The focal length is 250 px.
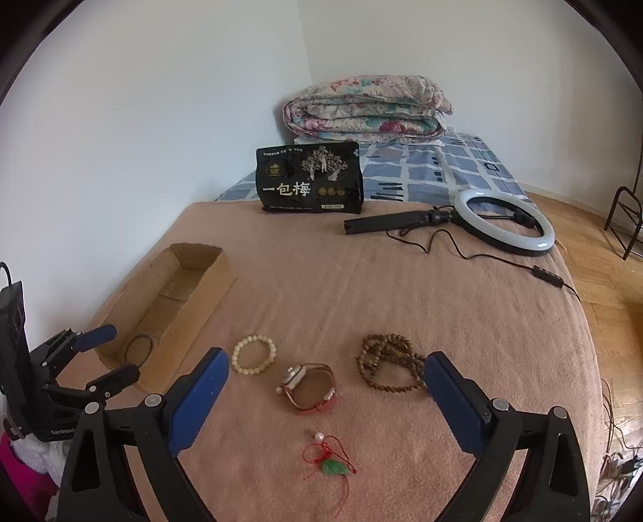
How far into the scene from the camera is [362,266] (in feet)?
1.274

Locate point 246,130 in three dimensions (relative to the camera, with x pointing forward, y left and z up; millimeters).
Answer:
(821, 308, 593)

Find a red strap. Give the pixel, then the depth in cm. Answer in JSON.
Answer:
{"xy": [312, 386], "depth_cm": 25.9}

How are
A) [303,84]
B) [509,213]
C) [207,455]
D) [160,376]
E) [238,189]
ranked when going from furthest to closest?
[303,84], [238,189], [509,213], [160,376], [207,455]

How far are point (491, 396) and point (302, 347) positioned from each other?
23.8 cm

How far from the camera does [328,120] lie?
0.936m

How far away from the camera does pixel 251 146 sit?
34.66 inches

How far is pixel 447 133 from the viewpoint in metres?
1.090

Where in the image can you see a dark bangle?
(139, 348)

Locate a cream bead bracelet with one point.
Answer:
(254, 355)

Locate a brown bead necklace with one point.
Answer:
(392, 363)

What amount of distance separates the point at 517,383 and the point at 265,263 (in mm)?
430

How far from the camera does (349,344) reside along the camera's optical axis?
29.3 cm

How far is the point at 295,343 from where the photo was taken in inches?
12.01

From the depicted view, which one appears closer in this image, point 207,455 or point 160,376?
point 207,455

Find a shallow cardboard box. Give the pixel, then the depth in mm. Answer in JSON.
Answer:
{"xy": [209, 281], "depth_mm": 343}

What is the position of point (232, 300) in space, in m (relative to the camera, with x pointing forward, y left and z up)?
(0.377, 0.146, -0.034)

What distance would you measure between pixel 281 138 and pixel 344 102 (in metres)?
0.359

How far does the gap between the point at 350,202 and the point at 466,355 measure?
0.364 meters

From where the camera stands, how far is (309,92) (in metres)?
0.849

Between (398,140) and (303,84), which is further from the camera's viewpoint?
(303,84)

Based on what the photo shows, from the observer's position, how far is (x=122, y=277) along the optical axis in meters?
0.490
